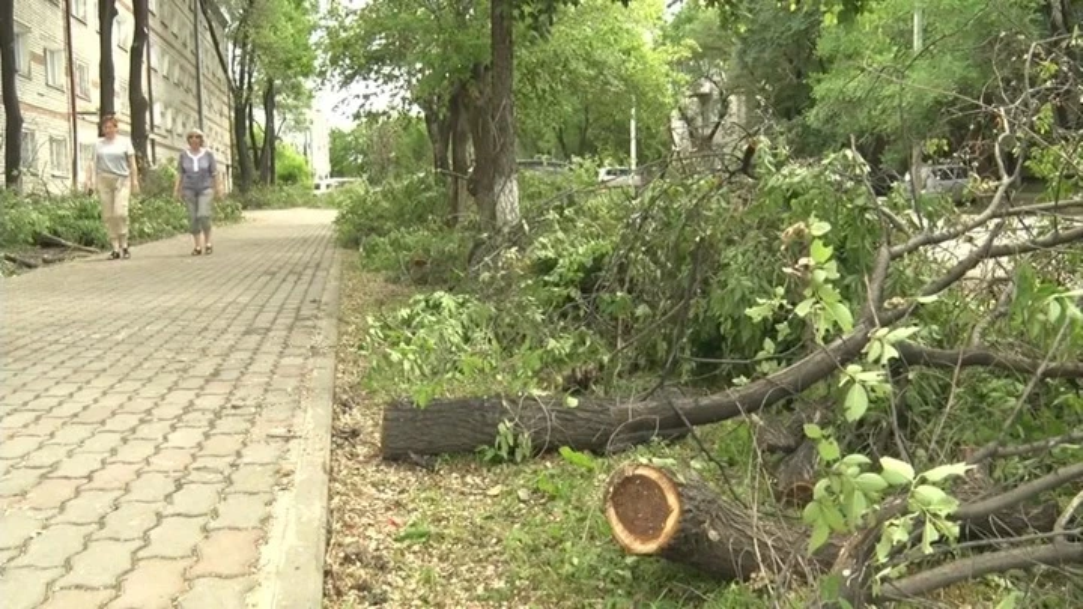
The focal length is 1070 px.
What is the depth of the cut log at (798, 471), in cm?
399.2
